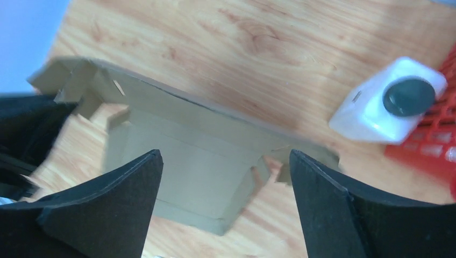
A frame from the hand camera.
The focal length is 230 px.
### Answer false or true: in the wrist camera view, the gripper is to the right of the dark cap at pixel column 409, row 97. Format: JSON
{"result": "false"}

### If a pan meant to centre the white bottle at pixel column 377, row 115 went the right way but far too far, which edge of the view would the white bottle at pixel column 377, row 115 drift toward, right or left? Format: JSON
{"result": "left"}

